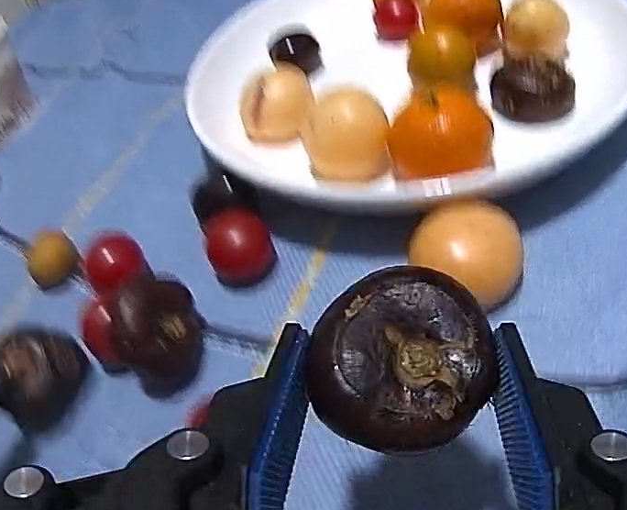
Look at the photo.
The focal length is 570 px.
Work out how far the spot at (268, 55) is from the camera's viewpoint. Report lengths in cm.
The spot at (268, 55) appears at a camera distance of 35.2 centimetres.
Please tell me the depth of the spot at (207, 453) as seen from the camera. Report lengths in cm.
Seen from the camera, the spot at (207, 453) lies at a depth of 7.9 centimetres.
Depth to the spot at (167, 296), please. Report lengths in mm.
Along the camera's viewing axis, the spot at (167, 296) is 216 millimetres out.
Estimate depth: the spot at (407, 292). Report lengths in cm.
The spot at (407, 292) is at a depth of 11.4 centimetres.
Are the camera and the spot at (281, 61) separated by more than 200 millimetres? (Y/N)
Y.
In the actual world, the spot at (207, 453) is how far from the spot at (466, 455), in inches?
The distance separating the spot at (207, 453) and the spot at (466, 455) is roughly 4.8 inches.
